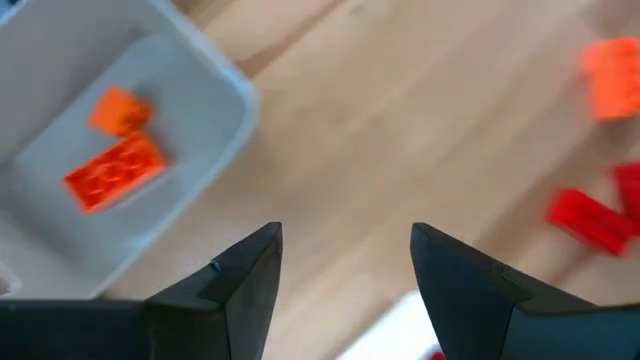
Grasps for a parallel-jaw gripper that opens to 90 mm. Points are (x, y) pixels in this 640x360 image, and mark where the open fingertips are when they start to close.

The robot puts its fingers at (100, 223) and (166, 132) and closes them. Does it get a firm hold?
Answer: Yes

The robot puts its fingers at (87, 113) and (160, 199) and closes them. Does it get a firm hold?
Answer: Yes

